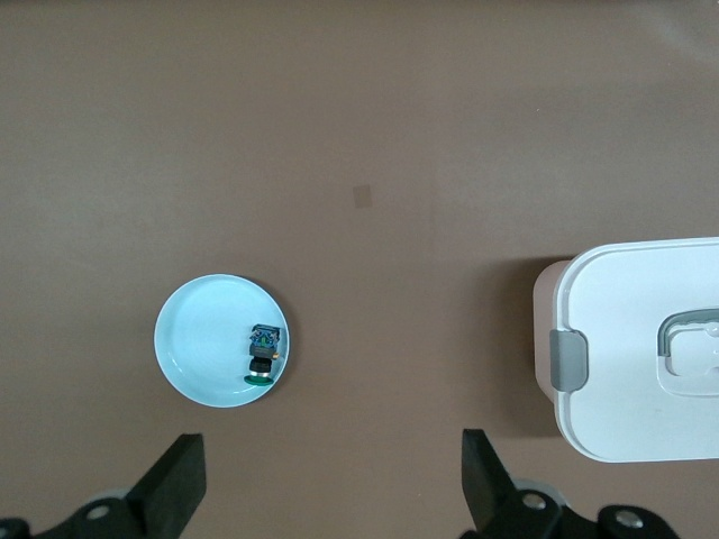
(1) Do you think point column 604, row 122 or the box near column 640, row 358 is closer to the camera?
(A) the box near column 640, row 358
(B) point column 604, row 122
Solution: A
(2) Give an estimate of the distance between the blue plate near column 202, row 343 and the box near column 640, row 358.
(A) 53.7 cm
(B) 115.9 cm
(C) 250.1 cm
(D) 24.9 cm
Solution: A
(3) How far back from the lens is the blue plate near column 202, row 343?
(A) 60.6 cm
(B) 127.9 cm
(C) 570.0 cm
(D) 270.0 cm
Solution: A
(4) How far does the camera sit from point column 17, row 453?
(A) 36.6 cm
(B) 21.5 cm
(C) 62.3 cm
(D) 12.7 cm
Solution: C
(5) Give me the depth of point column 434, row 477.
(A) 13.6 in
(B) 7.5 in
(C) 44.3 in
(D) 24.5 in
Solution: D
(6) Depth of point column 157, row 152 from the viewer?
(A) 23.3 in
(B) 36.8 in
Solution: A
